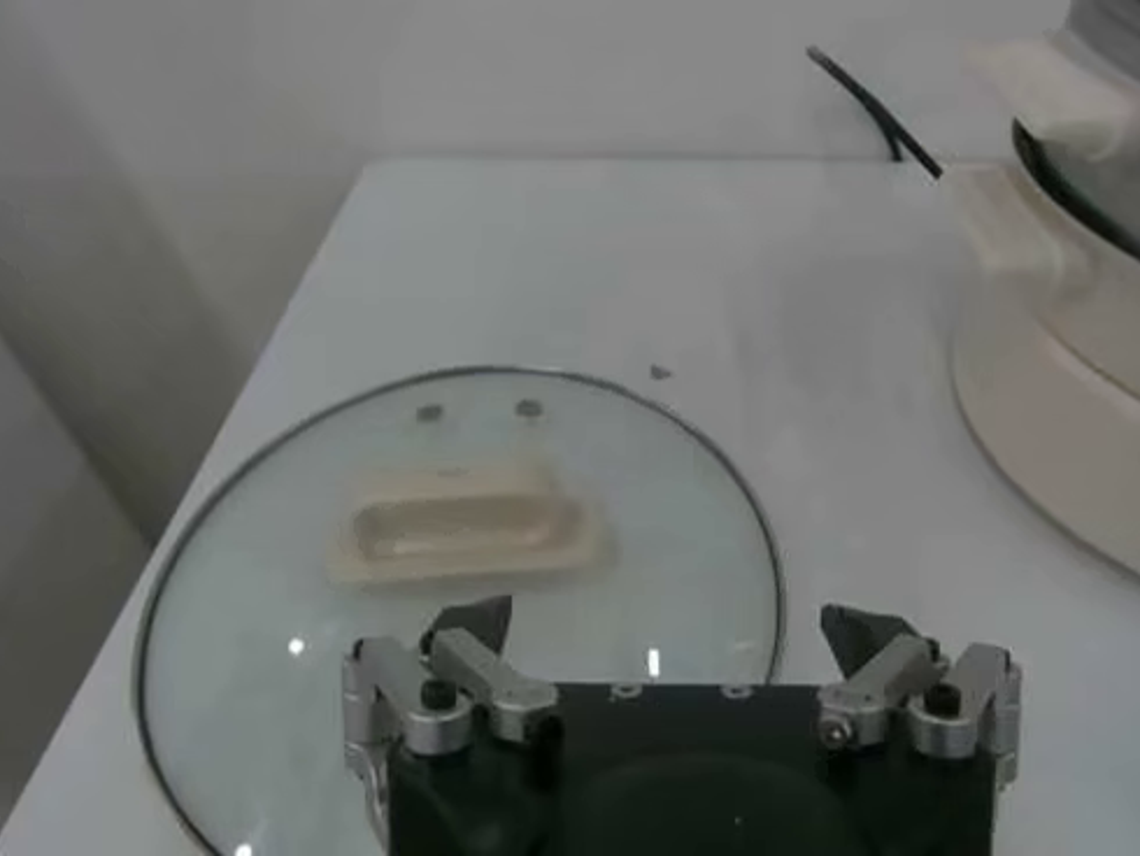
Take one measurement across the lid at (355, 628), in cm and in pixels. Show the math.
Actual size ≈ 28.7 cm
Endpoints: (138, 725), (729, 463)
Apparent size = √((729 - 138)² + (725 - 463)²) = 646 px
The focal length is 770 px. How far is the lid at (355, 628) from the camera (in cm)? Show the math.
Depth = focal length · actual size / apparent size = 770 · 28.7 / 646 = 34.2 cm
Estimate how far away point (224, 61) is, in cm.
58.5
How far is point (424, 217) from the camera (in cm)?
57.7
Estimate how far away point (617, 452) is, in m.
0.408
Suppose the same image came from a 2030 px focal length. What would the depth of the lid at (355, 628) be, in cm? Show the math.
Depth = focal length · actual size / apparent size = 2030 · 28.7 / 646 = 90.2 cm
